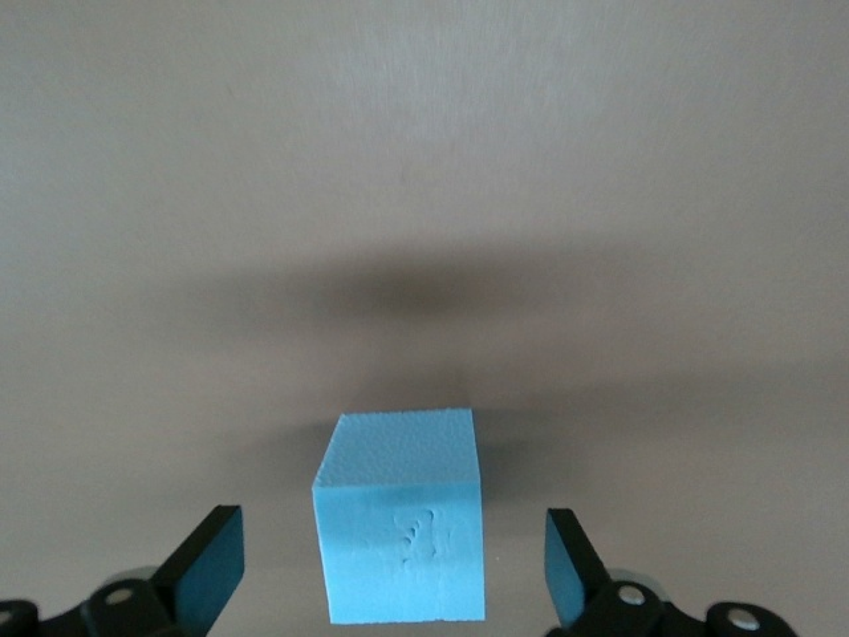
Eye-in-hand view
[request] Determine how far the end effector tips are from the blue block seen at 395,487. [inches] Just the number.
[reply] 0.5
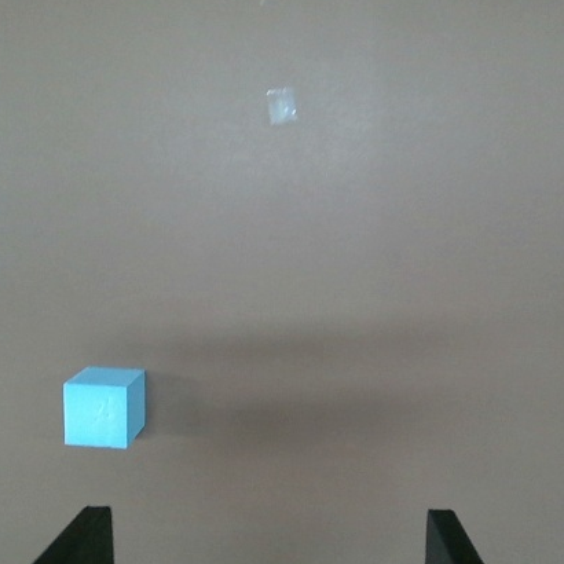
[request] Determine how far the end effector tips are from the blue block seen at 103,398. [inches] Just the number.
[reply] 15.1
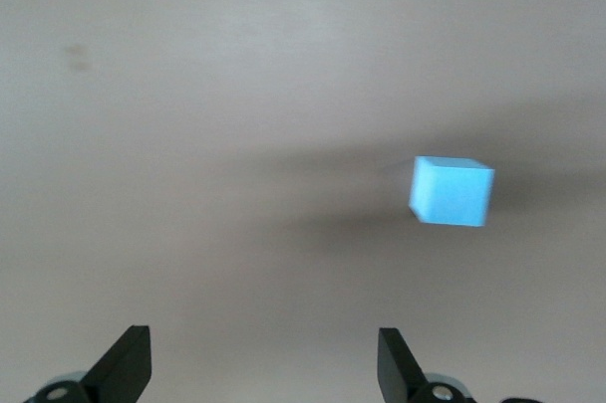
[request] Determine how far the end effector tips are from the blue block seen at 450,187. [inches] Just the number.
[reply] 10.5
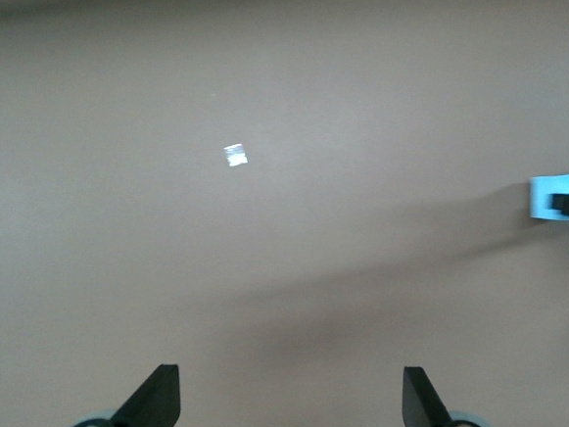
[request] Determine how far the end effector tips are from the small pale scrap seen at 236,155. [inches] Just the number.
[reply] 17.5
